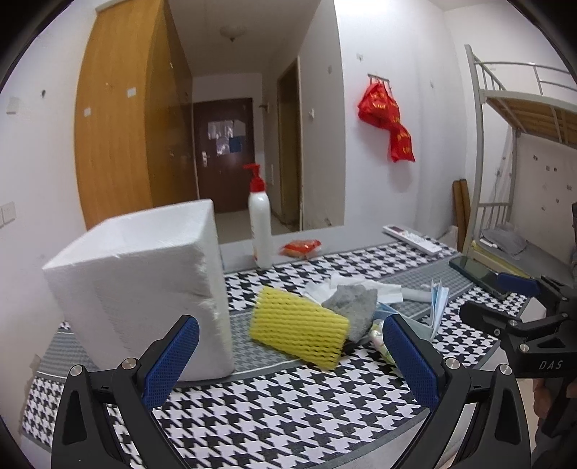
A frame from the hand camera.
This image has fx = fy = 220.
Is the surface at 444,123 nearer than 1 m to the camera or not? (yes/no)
no
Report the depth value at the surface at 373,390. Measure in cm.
~18.7 cm
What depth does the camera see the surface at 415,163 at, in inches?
~59.5 in
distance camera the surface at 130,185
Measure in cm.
~108.1 cm
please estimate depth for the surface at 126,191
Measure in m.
~1.086 m
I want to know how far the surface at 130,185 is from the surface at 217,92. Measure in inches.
~115.0 in
